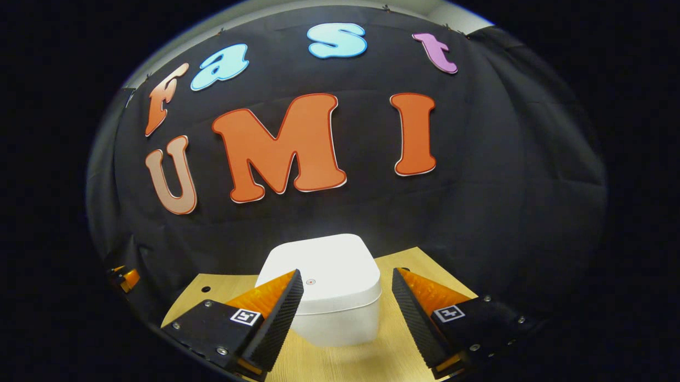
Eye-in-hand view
[request] In three-dimensional space, how far apart are the spot at <326, 183> and the spot at <460, 213>?
[reply] About 50.9 centimetres
[request] In three-dimensional space, how far apart are the spot at <454, 130> and the spot at <259, 244>?
[reply] About 75.2 centimetres
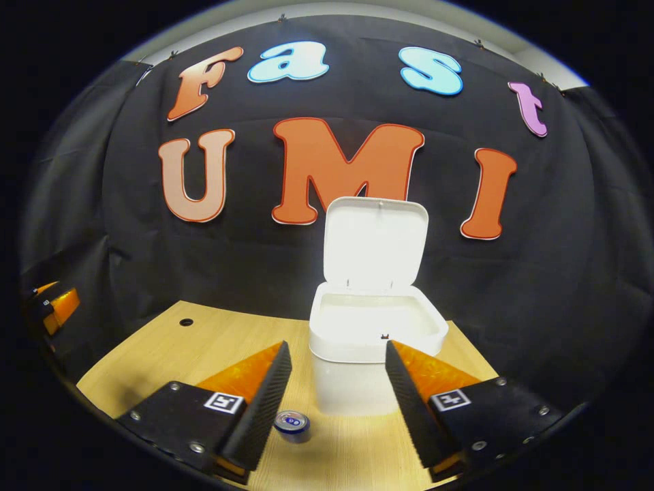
[request] In three-dimensional space, how far apart are the desk located at <169, 348> and the bin located at <367, 368>?
[reply] About 59.4 centimetres
[request] In three-dimensional space, how far apart are the spot at <434, 269> and the spot at <354, 232>?
[reply] About 34.0 centimetres
